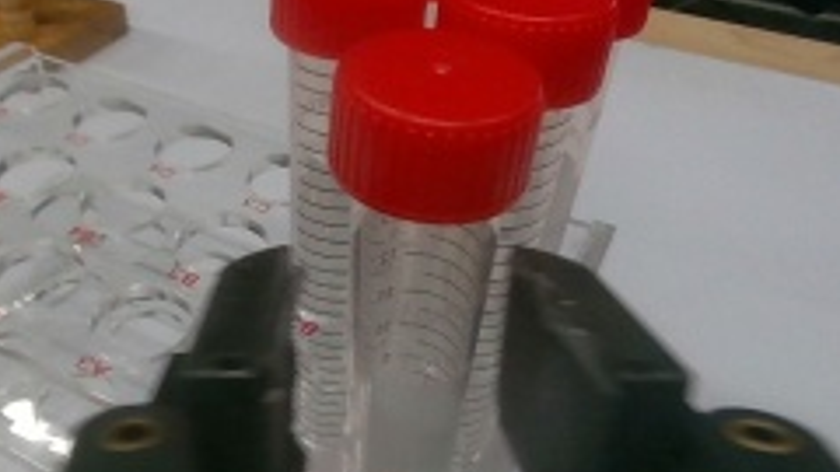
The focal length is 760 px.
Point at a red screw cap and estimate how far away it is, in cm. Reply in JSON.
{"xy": [544, 12], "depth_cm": 8.3}
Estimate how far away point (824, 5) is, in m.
1.759
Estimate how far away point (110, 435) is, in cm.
7.1
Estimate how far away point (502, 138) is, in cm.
6.8
